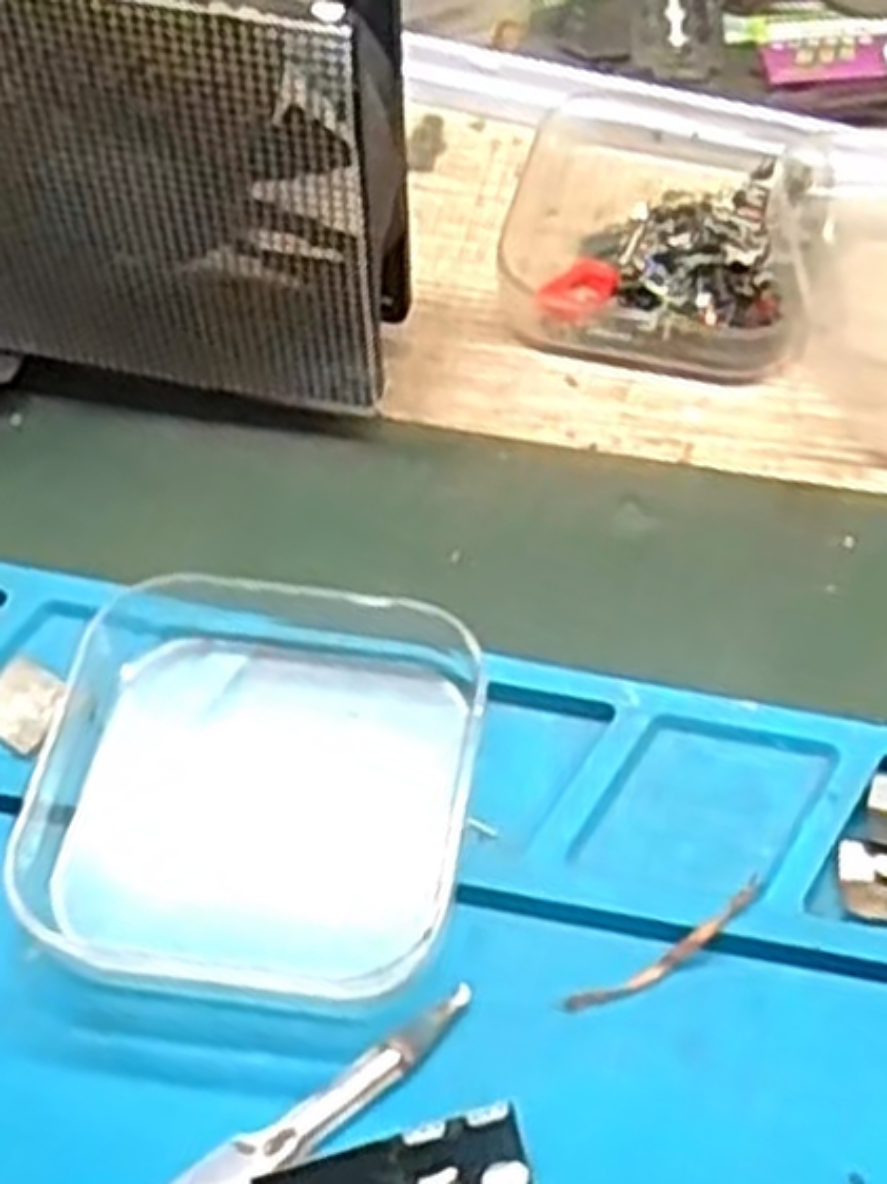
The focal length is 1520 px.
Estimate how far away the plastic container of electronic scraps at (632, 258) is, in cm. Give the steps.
Opposite edges: (495, 256), (802, 256)
Real span ≈ 6.2 cm
Span in pixels = 802 − 495 = 307 px
Depth = focal length × real span ÷ span in pixels = 1520 × 6.2 ÷ 307 = 30.7 cm
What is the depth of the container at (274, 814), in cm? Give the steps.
Opposite edges: (26, 787), (473, 787)
Real span ≈ 6.7 cm
Span in pixels = 473 − 26 = 447 px
Depth = focal length × real span ÷ span in pixels = 1520 × 6.7 ÷ 447 = 22.8 cm
